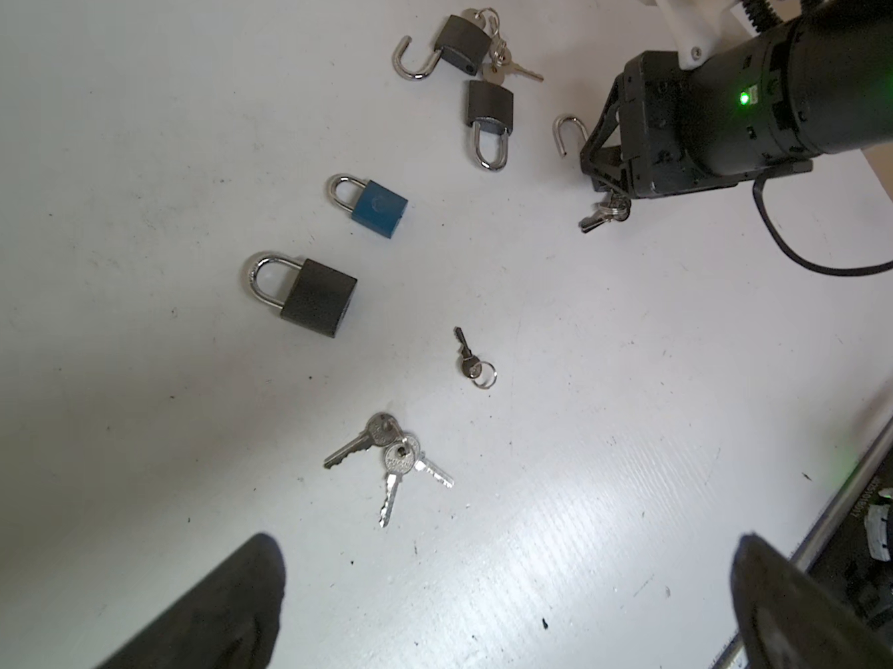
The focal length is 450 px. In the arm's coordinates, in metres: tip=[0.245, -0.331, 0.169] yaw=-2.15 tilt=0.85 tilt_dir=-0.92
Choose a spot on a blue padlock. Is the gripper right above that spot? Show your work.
Blue padlock: pixel (379, 207)
Going straight down, the gripper lands at: (398, 507)
Error right in the picture: about -0.024 m
Error up in the picture: about 0.150 m
Picture right, in the arm's axes = (cos(yaw), sin(yaw)) = (cos(-2.15), sin(-2.15)) = (-0.547, -0.837)
Picture up, in the arm's axes = (-sin(yaw), cos(yaw)) = (0.837, -0.547)
Move = error right * picture right + error up * picture up = -0.024 * (-0.547, -0.837) + 0.150 * (0.837, -0.547) = (0.139, -0.062) m
New position = tip + move = (0.245, -0.331) + (0.139, -0.062) = (0.384, -0.393) m
Distance to move = sqrt(0.139^2 + (-0.062)^2) = 0.152 m
Lined up (within 0.02 m)? 0.152 >= 0.02, so no
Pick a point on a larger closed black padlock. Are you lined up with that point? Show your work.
Larger closed black padlock: pixel (318, 294)
Going straight down, the gripper lands at: (398, 507)
Error right in the picture: about -0.050 m
Error up in the picture: about 0.099 m
Picture right, in the arm's axes = (cos(yaw), sin(yaw)) = (cos(-2.15), sin(-2.15)) = (-0.547, -0.837)
Picture up, in the arm's axes = (-sin(yaw), cos(yaw)) = (0.837, -0.547)
Move = error right * picture right + error up * picture up = -0.050 * (-0.547, -0.837) + 0.099 * (0.837, -0.547) = (0.110, -0.012) m
New position = tip + move = (0.245, -0.331) + (0.110, -0.012) = (0.355, -0.343) m
Distance to move = sqrt(0.110^2 + (-0.012)^2) = 0.111 m
Lined up (within 0.02 m)? 0.111 >= 0.02, so no
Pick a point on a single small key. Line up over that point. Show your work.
Single small key: pixel (466, 358)
Going straight down, the gripper lands at: (398, 507)
Error right in the picture: about 0.033 m
Error up in the picture: about 0.075 m
Picture right, in the arm's axes = (cos(yaw), sin(yaw)) = (cos(-2.15), sin(-2.15)) = (-0.547, -0.837)
Picture up, in the arm's axes = (-sin(yaw), cos(yaw)) = (0.837, -0.547)
Move = error right * picture right + error up * picture up = 0.033 * (-0.547, -0.837) + 0.075 * (0.837, -0.547) = (0.045, -0.069) m
New position = tip + move = (0.245, -0.331) + (0.045, -0.069) = (0.290, -0.400) m
Distance to move = sqrt(0.045^2 + (-0.069)^2) = 0.082 m
Lined up to begin with (within 0.02 m)? 0.082 >= 0.02, so no
